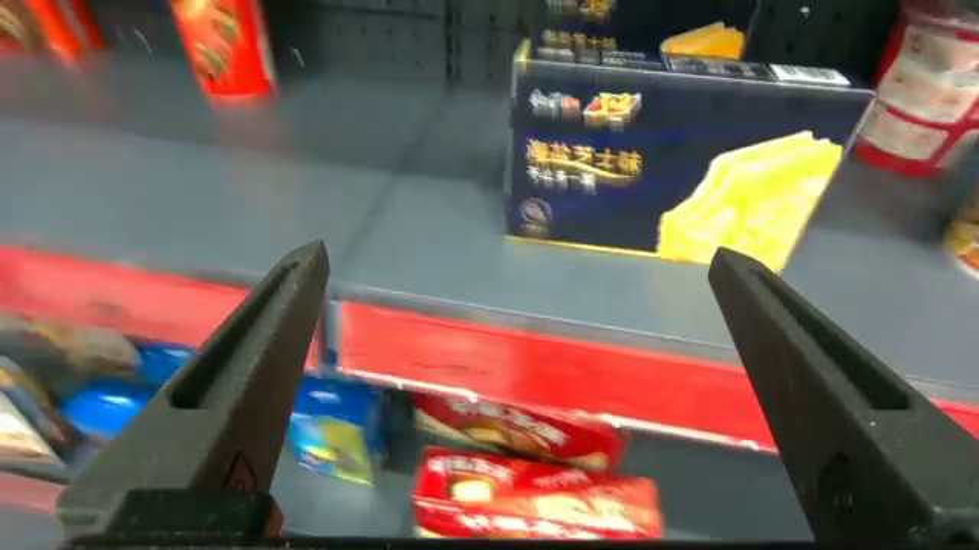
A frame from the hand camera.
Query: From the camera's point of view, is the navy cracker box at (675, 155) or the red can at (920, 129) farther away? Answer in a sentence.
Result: I think the red can.
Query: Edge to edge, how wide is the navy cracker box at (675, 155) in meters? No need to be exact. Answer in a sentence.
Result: I'd put it at 0.11 m.
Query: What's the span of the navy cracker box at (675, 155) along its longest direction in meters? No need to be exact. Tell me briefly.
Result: Looks like 0.16 m.
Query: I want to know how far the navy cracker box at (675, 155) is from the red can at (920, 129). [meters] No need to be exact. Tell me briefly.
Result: Around 0.25 m.
